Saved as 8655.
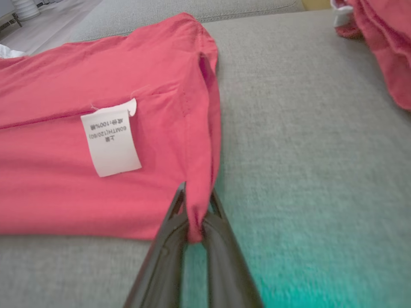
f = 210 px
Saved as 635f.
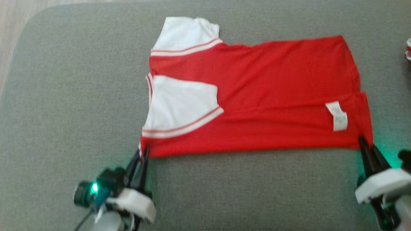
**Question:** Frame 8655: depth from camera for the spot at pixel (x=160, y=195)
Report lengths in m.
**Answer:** 0.10 m

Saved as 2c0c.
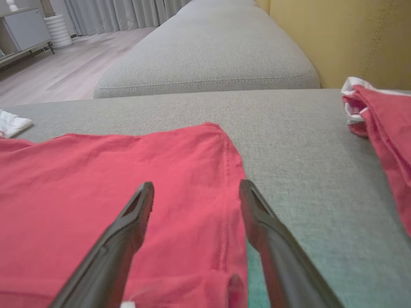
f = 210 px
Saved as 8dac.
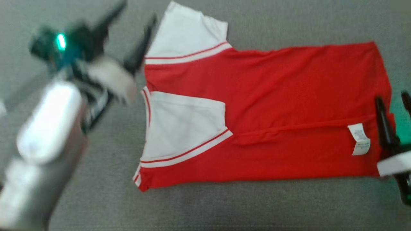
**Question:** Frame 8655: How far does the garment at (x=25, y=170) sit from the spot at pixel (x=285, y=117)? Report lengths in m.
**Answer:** 0.16 m

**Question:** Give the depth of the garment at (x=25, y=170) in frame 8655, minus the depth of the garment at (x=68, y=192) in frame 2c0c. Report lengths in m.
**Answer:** -0.04 m

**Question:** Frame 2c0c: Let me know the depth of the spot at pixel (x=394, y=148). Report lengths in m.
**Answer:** 0.14 m

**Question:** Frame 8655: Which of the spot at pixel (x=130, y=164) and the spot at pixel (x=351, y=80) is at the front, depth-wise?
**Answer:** the spot at pixel (x=130, y=164)

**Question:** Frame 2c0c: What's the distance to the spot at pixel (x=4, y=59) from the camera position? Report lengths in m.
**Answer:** 1.94 m

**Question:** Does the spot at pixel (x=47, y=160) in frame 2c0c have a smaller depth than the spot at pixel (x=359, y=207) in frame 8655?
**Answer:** no

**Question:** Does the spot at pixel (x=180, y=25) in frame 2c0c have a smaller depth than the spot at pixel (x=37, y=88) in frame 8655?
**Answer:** no

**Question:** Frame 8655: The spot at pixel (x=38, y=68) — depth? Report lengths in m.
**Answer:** 0.22 m

